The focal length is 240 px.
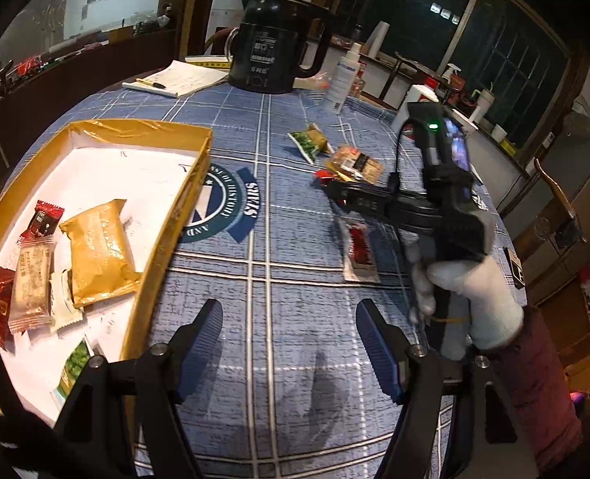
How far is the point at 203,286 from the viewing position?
165mm

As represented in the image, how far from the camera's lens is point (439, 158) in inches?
5.31

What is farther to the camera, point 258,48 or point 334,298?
point 258,48

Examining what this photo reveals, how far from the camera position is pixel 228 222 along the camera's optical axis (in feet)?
0.68

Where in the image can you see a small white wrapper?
(64,303)

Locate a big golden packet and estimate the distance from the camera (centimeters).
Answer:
(97, 251), 12.1 centimeters

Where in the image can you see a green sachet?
(74,364)

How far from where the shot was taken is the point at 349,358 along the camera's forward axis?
0.16m

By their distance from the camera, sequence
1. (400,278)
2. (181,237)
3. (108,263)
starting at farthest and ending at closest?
(400,278), (181,237), (108,263)

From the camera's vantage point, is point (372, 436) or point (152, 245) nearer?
point (372, 436)

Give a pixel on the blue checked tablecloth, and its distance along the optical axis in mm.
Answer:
[275, 297], 178 mm

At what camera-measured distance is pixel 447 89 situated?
3.251 feet

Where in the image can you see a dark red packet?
(45, 218)

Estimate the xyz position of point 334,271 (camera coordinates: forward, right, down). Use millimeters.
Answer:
(209, 35, 28)

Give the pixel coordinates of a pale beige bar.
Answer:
(32,284)

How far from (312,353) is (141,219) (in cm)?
18.2

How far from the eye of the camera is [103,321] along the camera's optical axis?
4.70 inches

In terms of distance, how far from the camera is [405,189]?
0.35m

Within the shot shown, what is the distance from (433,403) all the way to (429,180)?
14.4cm

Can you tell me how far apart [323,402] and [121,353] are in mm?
133

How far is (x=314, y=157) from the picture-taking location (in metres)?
0.30

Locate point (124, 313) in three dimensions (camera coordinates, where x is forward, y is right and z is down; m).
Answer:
(0.129, -0.121, 0.052)

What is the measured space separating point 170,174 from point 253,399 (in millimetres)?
222
